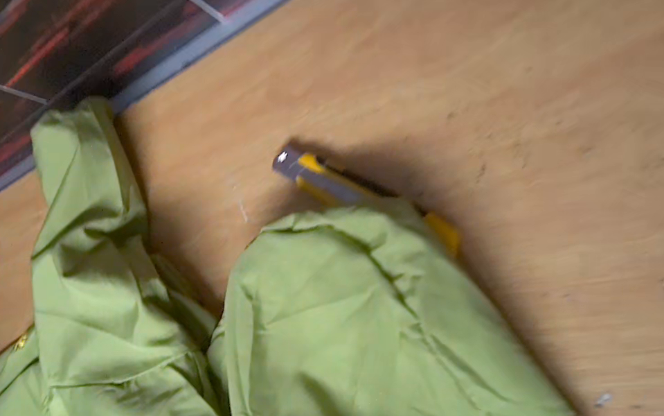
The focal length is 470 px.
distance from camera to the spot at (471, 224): 34.4 centimeters.
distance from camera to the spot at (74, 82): 49.5 centimeters.
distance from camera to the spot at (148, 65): 49.9 centimeters.
